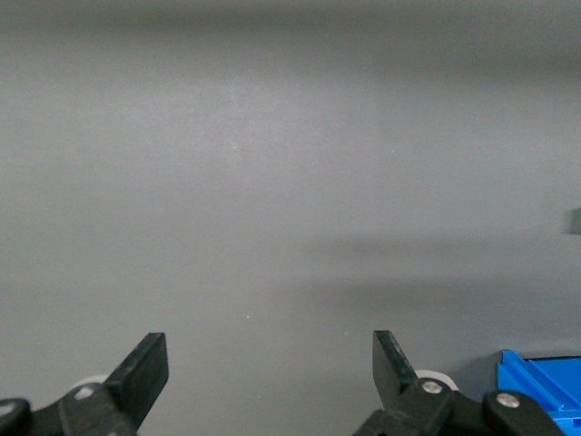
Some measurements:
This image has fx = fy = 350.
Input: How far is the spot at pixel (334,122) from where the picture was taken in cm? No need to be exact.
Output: 51 cm
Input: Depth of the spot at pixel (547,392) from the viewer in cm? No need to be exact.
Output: 46 cm
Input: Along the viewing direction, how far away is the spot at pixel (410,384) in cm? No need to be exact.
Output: 11 cm
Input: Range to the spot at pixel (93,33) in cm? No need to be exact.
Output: 51 cm
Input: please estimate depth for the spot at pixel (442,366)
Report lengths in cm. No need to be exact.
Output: 56 cm
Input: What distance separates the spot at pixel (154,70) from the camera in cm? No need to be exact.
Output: 51 cm
